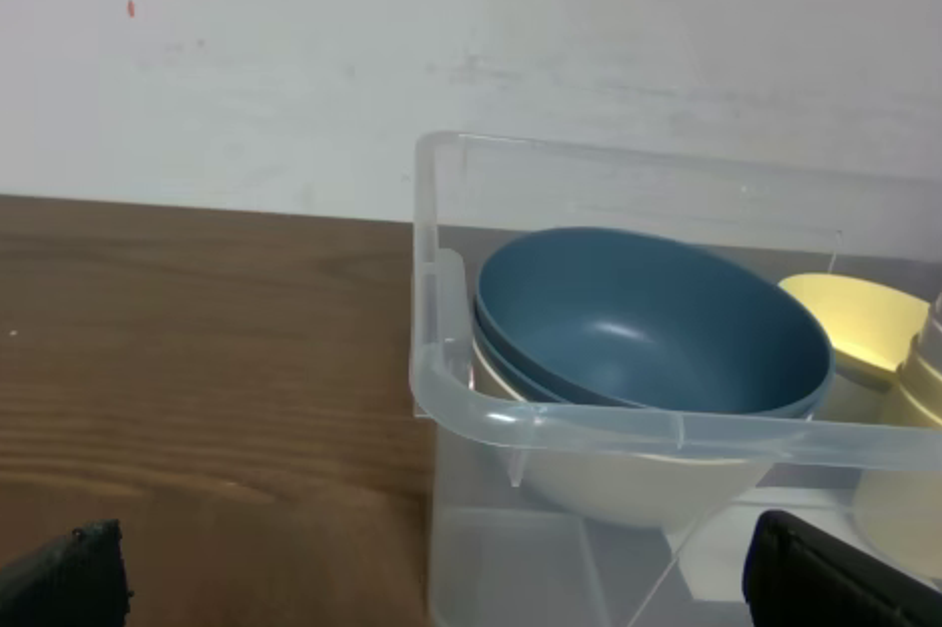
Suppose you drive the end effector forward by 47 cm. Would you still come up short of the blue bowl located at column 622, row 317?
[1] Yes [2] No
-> 2
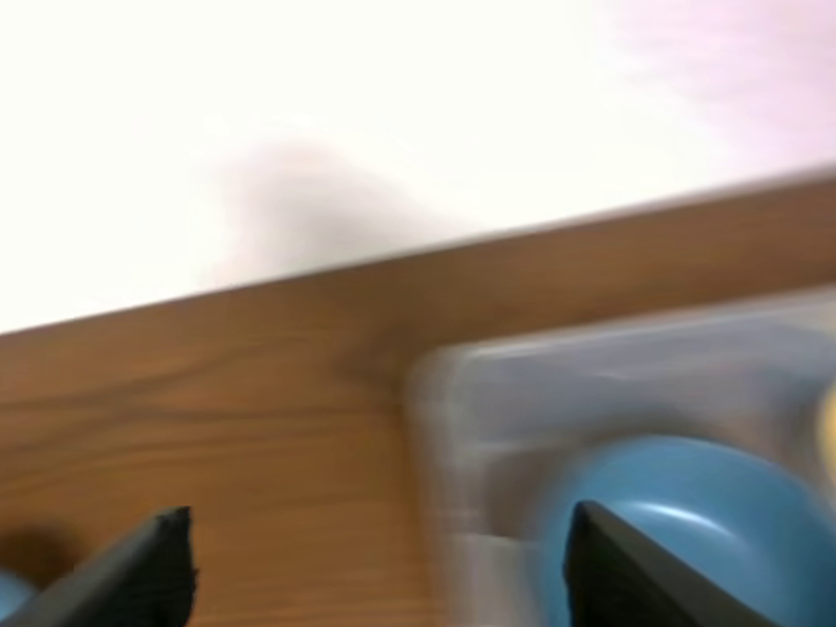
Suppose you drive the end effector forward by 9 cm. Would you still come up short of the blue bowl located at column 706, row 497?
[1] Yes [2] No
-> 1
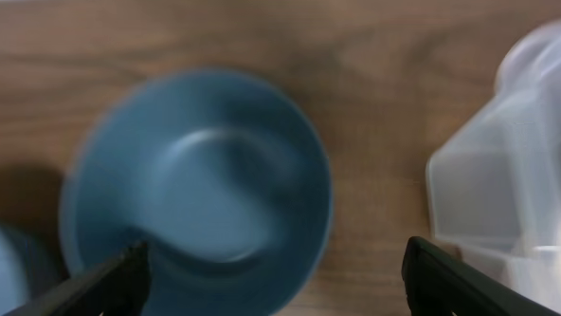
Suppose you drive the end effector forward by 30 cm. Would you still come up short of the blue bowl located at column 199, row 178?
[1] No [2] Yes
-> 1
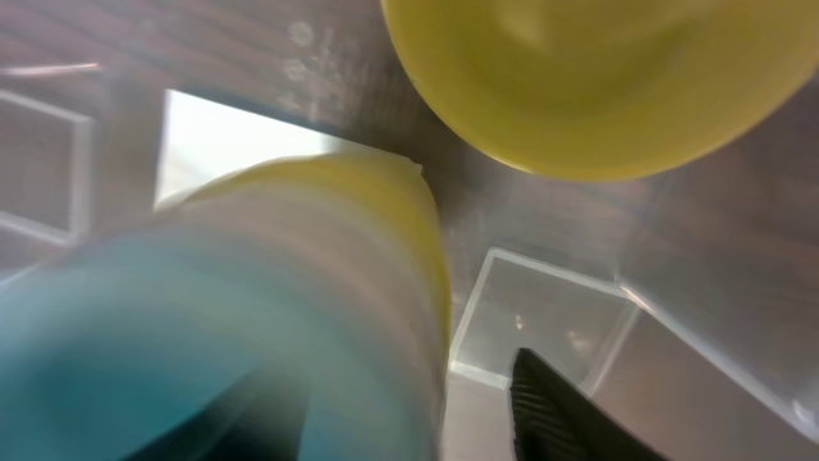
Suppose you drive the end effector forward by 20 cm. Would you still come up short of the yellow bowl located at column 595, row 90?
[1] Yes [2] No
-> 2
